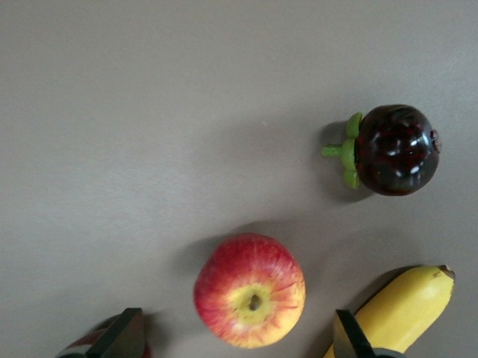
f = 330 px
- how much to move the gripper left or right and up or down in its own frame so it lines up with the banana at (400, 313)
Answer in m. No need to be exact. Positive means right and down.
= (0.11, 0.02)
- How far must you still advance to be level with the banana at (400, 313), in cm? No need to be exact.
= 7
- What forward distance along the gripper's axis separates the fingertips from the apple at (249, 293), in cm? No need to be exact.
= 4
